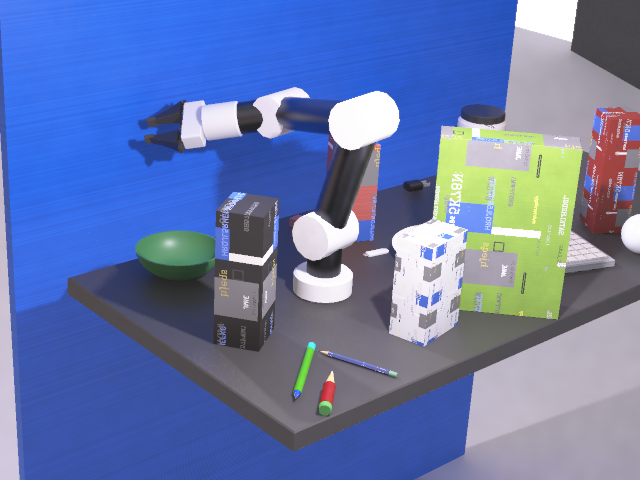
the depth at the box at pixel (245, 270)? 5.3 feet
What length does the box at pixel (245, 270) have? 0.7 feet
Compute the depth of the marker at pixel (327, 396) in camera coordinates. 5.0 feet
